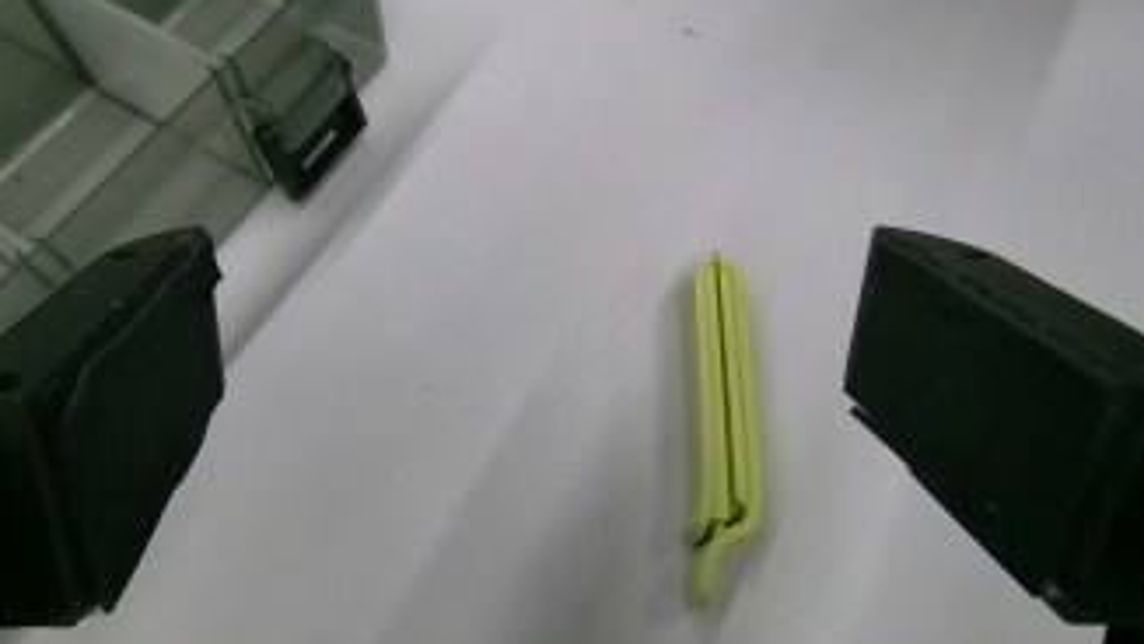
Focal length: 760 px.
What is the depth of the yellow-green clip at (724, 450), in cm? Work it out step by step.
Actual span ≈ 5.8 cm
Edges: (724, 257), (724, 558)
Span in the image = 558 - 257 = 301 px
Depth = focal length * actual span / span in the image = 760 * 5.8 / 301 = 14.6 cm
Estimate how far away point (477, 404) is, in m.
0.154
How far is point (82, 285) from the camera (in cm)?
8.1
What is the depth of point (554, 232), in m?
0.173
